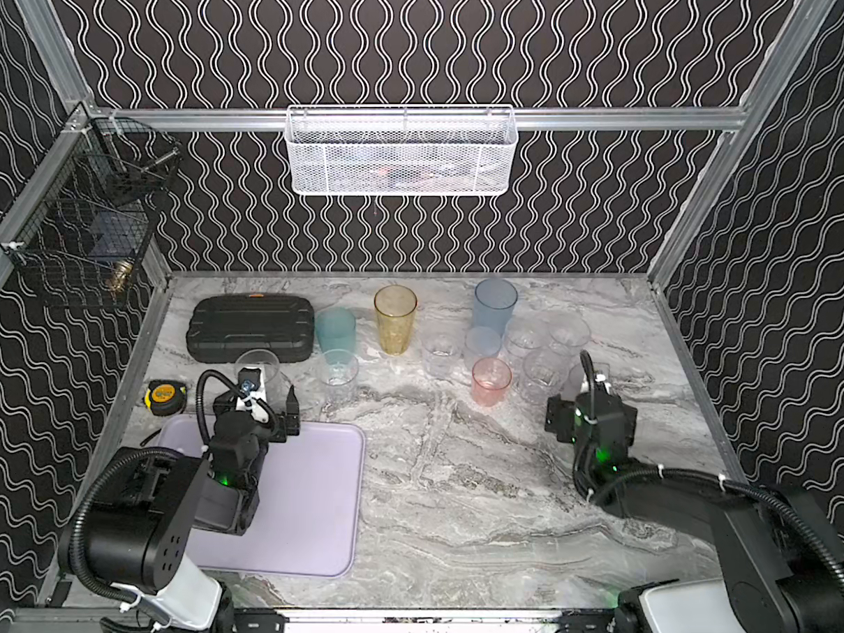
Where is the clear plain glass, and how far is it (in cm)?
(442, 345), 107.5 cm
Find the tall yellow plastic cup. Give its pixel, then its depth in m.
(396, 314), 0.975 m
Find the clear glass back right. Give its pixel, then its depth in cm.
(569, 331), 107.0 cm
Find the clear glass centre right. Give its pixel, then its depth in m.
(528, 343), 1.085 m
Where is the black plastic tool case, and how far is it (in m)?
(280, 329), 1.025 m
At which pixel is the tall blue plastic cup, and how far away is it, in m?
(495, 299), 0.983 m
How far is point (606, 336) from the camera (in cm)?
111.6
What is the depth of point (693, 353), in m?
1.134
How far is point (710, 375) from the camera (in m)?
1.077
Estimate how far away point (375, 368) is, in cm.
106.8
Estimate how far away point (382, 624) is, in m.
0.787
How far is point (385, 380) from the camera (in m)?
1.043
